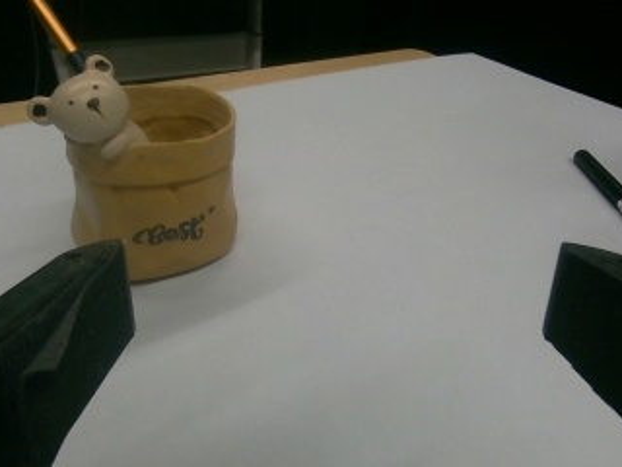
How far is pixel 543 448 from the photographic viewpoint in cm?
16.7

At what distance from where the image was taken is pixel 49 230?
23.2 centimetres

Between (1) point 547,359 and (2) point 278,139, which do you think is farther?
(2) point 278,139

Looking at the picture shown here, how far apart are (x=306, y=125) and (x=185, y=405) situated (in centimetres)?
26.9

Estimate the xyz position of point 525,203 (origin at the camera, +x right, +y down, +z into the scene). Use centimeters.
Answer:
(15.5, -2.2, 30.9)

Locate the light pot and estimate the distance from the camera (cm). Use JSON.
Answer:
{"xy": [156, 185], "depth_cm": 17.7}

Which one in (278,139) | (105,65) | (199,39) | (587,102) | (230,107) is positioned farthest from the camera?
(199,39)

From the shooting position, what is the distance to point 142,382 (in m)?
0.17

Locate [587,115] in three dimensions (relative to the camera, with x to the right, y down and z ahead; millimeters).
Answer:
(304, -130, 472)

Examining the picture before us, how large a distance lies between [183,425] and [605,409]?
177 millimetres

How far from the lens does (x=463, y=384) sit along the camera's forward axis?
0.18 metres

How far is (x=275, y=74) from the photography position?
51.2cm

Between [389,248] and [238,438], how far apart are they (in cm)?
14.0

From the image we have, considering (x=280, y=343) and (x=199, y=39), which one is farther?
(x=199, y=39)

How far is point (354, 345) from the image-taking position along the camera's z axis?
7.66 inches

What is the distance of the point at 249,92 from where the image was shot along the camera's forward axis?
0.42 m

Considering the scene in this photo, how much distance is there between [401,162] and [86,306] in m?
0.30

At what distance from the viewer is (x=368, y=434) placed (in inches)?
6.39
